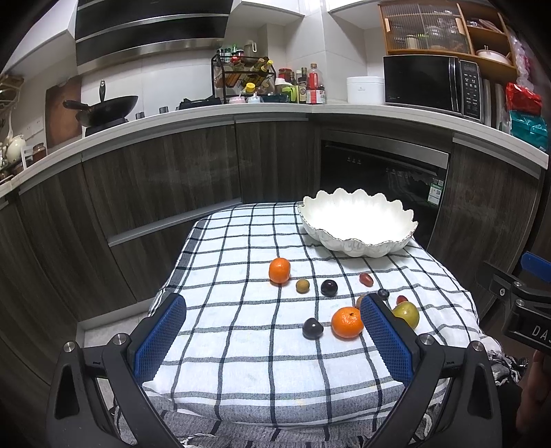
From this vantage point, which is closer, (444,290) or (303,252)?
(444,290)

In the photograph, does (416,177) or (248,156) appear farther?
(248,156)

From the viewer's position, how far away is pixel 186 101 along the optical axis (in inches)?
30.19

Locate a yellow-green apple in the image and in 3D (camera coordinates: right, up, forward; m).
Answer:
(406, 313), at (0.182, -0.106, 0.231)

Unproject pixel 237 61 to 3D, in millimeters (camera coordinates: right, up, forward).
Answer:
(-183, 910, 823)

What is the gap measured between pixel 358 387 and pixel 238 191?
0.80 m

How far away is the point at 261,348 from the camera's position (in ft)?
0.83

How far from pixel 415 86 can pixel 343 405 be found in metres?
0.98

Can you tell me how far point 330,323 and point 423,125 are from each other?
0.64 metres

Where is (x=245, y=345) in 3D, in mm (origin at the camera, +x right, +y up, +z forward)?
(-38, -151, 258)

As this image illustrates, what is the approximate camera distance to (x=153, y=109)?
924 millimetres

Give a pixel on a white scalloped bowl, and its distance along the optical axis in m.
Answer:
(358, 220), 0.547 m

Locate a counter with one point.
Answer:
[206, 114]

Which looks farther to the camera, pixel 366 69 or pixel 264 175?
pixel 366 69

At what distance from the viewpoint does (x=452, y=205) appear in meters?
0.48

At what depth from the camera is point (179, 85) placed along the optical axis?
0.94 metres

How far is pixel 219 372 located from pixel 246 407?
2.38 inches

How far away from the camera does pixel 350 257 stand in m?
0.42

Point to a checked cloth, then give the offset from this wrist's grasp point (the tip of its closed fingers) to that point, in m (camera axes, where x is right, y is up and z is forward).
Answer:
(248, 344), offset (-0.033, -0.115, 0.129)

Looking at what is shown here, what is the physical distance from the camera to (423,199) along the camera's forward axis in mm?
571

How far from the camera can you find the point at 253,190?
89.5 cm
